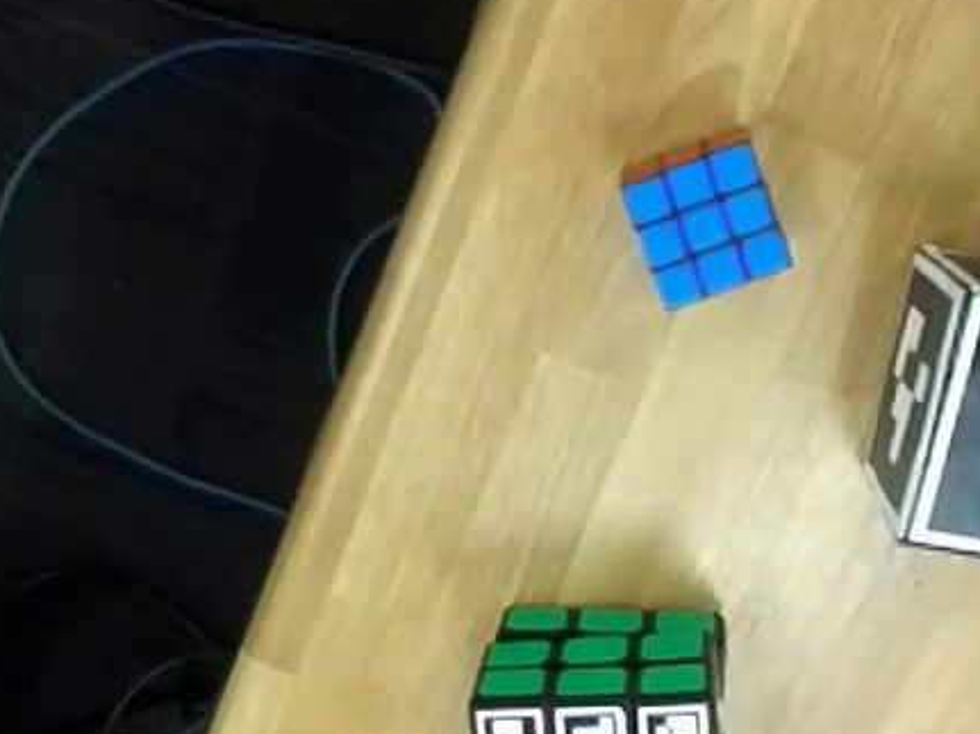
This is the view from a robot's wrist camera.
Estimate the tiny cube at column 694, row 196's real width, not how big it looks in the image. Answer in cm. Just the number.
2.9

